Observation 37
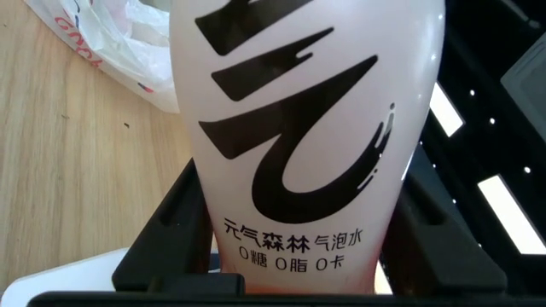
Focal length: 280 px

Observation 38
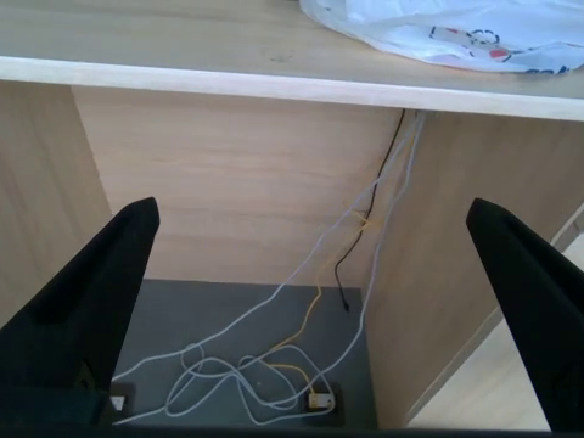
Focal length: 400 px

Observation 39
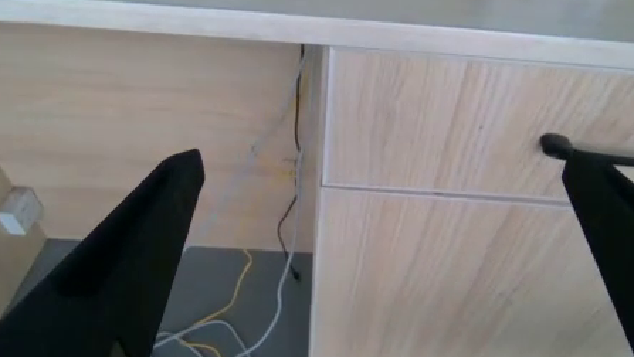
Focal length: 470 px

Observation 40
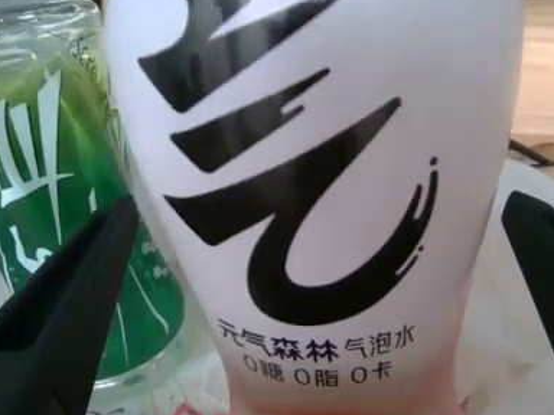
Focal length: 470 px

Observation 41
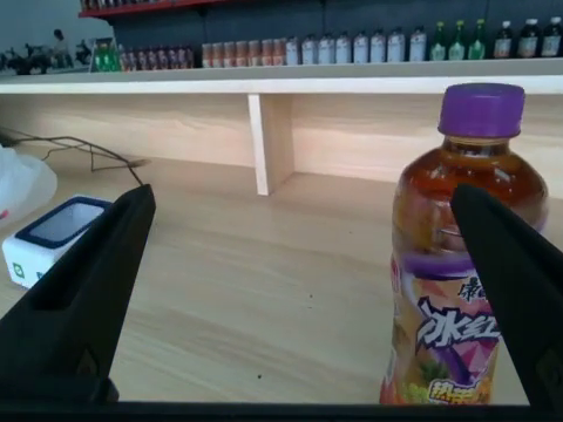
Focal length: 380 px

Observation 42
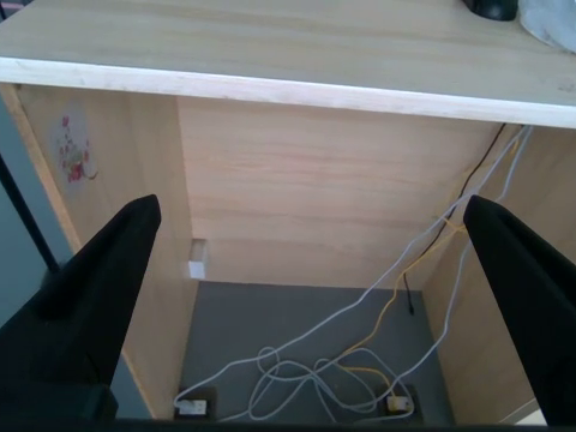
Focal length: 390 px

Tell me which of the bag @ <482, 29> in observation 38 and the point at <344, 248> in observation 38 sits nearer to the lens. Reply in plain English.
The bag @ <482, 29> in observation 38 is closest.
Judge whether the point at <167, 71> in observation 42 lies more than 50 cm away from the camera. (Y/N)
N.
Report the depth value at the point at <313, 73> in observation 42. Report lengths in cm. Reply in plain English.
The depth is 30 cm.
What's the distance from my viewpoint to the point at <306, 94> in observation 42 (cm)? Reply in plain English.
Looks like 29 cm.
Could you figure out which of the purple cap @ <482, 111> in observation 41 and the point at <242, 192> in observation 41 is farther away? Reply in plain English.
The more distant is the point at <242, 192> in observation 41.
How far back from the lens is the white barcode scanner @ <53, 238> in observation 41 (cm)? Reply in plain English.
About 41 cm.
